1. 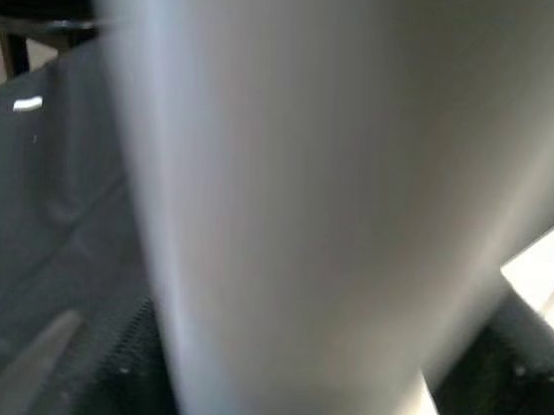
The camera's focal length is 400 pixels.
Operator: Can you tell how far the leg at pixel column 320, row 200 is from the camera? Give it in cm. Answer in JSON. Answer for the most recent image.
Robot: {"estimate_cm": 5.0}
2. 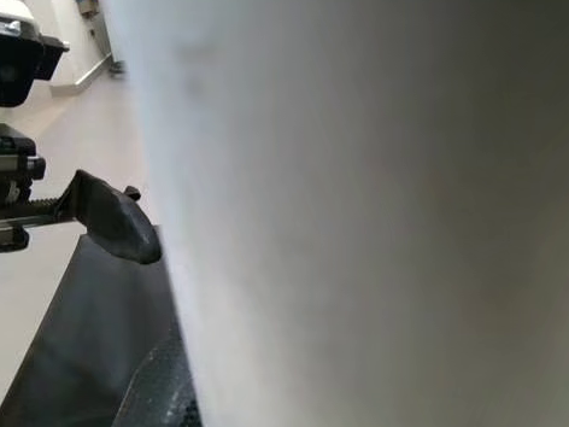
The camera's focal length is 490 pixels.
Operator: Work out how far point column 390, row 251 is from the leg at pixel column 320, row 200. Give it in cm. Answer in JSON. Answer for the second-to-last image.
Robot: {"estimate_cm": 1.4}
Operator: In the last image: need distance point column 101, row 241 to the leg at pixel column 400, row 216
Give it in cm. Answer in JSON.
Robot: {"estimate_cm": 24.0}
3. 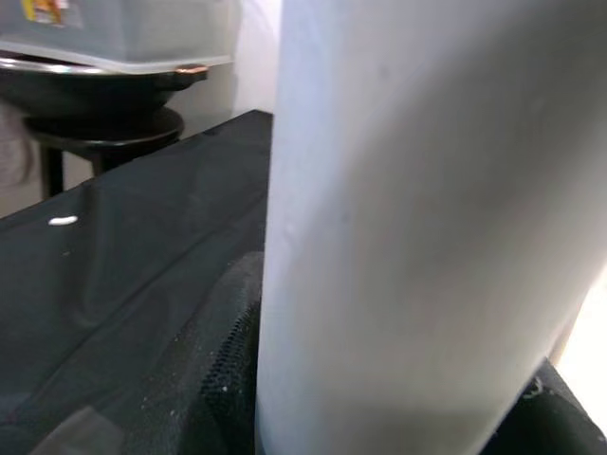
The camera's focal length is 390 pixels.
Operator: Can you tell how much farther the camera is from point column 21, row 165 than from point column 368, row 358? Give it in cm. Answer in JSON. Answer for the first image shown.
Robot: {"estimate_cm": 16.9}
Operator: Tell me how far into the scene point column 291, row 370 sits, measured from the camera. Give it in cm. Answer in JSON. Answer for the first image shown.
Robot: {"estimate_cm": 6.5}
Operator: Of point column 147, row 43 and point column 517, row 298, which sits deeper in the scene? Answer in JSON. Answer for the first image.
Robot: {"estimate": "point column 517, row 298"}
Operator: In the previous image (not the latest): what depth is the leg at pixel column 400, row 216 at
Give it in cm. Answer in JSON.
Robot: {"estimate_cm": 4.5}
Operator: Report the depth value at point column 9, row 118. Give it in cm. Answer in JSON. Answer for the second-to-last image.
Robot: {"estimate_cm": 25.2}
